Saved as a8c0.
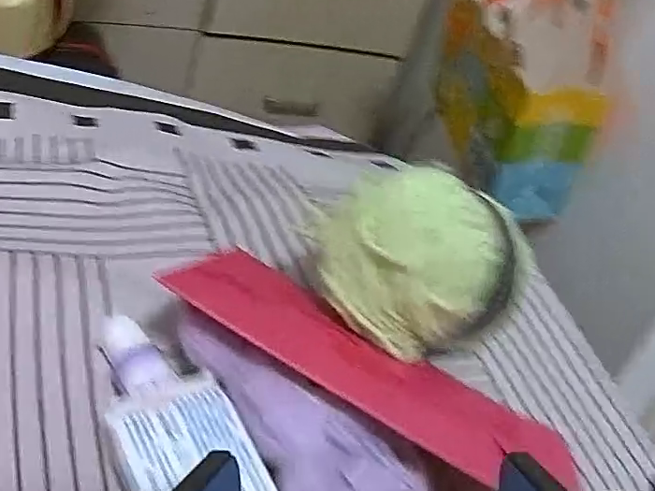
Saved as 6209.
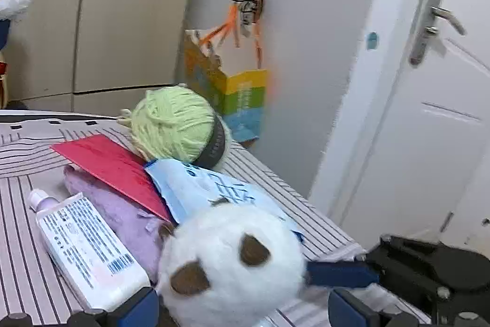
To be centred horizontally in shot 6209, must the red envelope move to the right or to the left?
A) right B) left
A) right
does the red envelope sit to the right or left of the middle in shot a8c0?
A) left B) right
B) right
